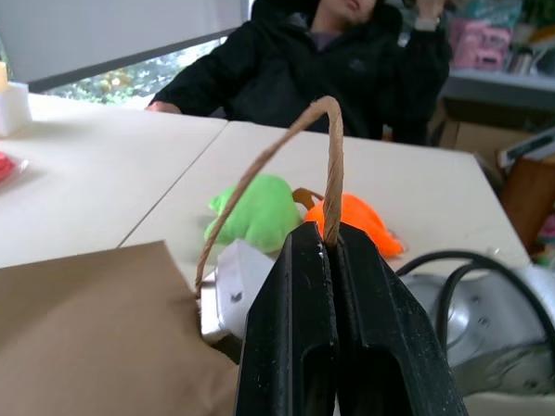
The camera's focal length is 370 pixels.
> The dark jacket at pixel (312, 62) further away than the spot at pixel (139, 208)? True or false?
true
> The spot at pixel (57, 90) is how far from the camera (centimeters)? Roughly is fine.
Its depth is about 90 centimeters.
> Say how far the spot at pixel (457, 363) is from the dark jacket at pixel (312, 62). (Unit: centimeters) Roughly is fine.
Roughly 83 centimeters.
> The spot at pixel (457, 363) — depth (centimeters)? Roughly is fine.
Estimated at 18 centimeters.
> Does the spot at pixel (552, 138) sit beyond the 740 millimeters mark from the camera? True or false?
true
